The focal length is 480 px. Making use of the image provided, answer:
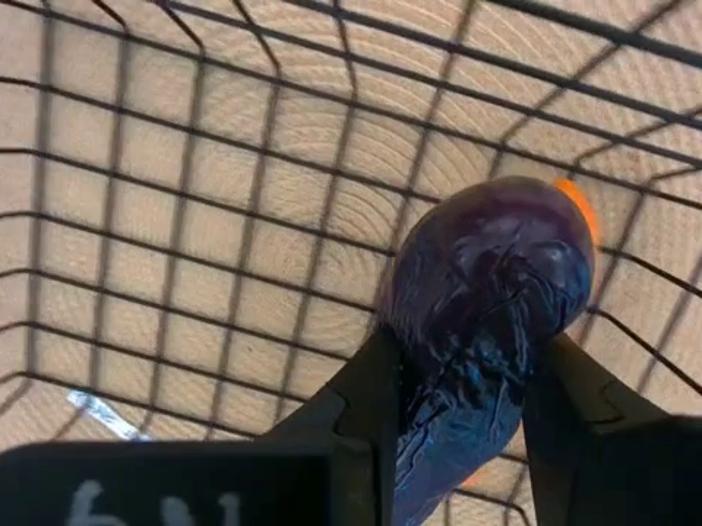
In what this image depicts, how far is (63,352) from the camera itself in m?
0.226

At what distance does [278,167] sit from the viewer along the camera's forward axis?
0.609ft

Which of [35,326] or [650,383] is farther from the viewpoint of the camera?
[35,326]

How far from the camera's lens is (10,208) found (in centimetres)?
20.7

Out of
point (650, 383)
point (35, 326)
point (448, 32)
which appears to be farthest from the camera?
point (35, 326)

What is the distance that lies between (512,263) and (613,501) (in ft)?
0.137

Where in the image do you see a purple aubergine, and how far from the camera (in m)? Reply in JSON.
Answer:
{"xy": [487, 292], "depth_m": 0.084}

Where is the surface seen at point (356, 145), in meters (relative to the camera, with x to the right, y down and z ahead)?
(0.002, -0.044, 0.179)

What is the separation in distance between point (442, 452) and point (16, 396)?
0.741ft

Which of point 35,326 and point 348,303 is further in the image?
point 35,326

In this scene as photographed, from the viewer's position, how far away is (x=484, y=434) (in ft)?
0.297

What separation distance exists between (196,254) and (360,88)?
0.095m

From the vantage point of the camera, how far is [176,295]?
0.209m

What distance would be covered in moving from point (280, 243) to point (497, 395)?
0.412 ft

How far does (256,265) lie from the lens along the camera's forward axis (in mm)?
199

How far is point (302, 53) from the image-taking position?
0.172 metres

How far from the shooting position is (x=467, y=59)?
0.164 metres

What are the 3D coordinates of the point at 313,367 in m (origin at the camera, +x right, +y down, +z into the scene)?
(-0.016, 0.046, 0.210)
